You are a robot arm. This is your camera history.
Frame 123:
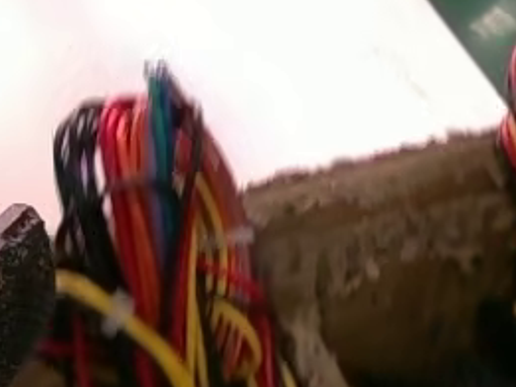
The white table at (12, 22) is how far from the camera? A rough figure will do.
70 cm
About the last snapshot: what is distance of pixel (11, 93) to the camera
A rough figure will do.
65 cm
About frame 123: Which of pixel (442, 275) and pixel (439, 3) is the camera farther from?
pixel (439, 3)
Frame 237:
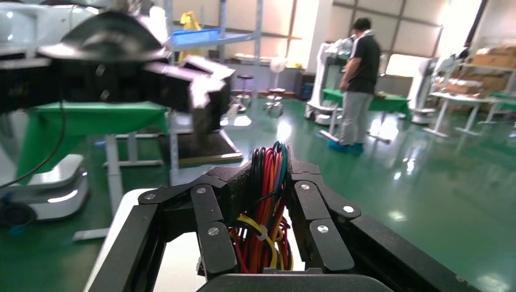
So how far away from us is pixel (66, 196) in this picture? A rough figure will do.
164 cm
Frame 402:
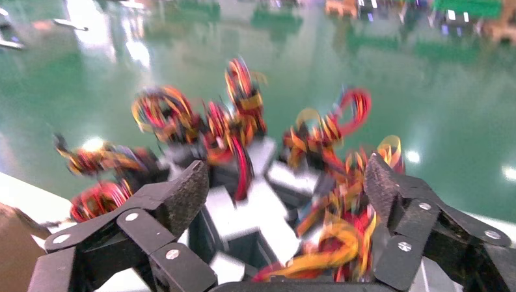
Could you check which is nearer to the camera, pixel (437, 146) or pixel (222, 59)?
pixel (437, 146)
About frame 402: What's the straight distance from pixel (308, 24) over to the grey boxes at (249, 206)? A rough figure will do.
524 cm
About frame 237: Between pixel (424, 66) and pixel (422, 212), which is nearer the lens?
pixel (422, 212)
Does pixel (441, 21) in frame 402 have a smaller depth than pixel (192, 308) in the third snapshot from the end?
no
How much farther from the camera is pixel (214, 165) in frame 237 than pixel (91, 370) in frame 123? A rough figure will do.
165 cm
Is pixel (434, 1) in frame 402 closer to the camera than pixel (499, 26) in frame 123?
no
